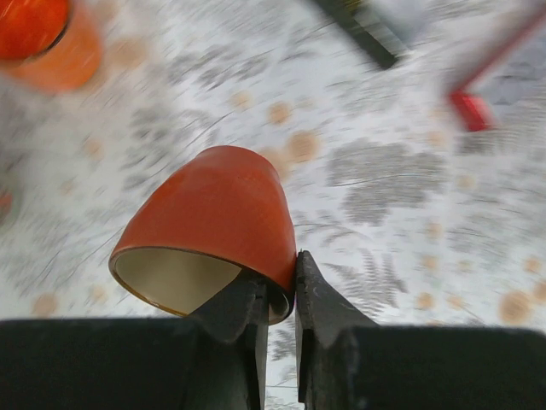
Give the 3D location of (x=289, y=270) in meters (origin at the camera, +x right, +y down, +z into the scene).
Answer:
(0.006, 0.021, 0.120)

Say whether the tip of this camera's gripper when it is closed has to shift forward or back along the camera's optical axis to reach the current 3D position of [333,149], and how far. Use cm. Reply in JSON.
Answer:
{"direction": "forward", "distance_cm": 21.4}

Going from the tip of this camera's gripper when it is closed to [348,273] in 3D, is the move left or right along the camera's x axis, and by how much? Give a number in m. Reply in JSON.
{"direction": "right", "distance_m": 0.074}

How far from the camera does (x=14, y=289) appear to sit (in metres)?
0.328

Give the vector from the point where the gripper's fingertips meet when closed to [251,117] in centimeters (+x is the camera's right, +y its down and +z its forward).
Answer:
(-2.4, -10.3, 19.9)

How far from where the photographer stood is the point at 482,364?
3.1 cm

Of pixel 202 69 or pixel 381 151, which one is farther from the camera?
pixel 381 151

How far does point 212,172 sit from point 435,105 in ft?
1.053

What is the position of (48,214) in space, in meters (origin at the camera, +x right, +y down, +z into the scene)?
(-0.198, 0.009, 0.328)

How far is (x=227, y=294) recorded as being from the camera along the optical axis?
95 mm

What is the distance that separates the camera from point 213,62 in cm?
34.0

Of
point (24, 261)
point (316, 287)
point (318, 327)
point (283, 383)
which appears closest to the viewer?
point (318, 327)

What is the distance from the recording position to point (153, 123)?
335mm

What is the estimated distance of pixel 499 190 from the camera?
394 millimetres

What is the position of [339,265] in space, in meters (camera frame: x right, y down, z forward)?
(0.069, 0.061, 0.372)

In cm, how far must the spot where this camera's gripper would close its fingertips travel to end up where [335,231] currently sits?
22.8

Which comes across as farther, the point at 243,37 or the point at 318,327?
the point at 243,37

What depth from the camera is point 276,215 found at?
0.133m

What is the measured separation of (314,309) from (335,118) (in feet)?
0.993

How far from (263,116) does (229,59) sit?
0.197 feet

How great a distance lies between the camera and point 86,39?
0.289m

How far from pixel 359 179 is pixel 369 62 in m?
0.116

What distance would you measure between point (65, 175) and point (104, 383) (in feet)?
1.128

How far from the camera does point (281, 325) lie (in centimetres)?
36.8

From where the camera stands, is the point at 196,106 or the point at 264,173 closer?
the point at 264,173

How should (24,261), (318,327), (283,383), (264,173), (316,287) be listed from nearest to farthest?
(318,327) < (316,287) < (264,173) < (24,261) < (283,383)

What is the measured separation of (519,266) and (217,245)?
0.425m
